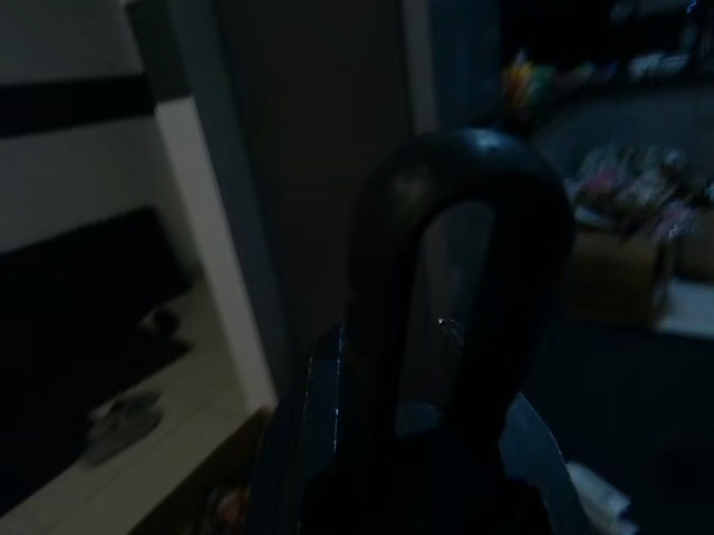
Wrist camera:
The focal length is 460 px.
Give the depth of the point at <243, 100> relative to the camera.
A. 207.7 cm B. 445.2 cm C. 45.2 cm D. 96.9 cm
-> D
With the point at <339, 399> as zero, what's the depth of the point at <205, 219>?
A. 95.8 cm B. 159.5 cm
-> A
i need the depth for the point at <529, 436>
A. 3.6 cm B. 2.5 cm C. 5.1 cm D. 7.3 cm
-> D
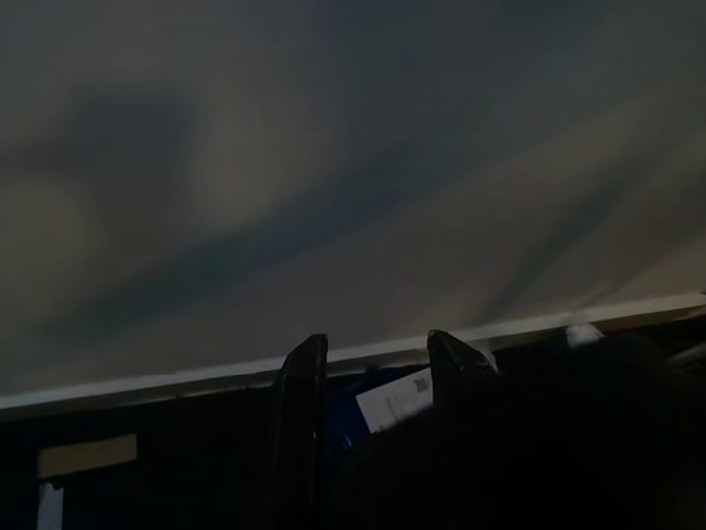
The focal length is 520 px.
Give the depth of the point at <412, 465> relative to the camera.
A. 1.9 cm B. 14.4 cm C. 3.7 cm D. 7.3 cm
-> D
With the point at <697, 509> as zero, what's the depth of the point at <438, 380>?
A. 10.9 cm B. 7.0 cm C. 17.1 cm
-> B
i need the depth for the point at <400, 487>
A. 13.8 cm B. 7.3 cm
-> B
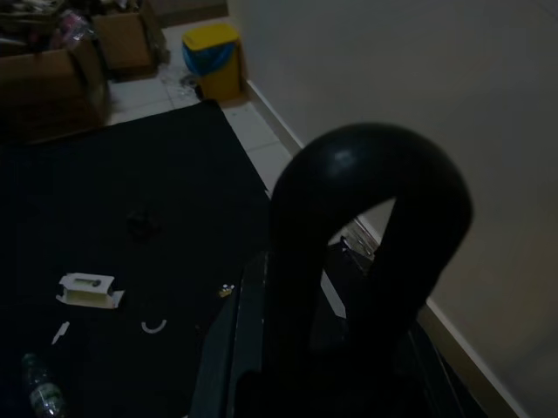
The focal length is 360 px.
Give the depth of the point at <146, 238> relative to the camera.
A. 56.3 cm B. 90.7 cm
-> B
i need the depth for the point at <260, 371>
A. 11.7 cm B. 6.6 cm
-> B
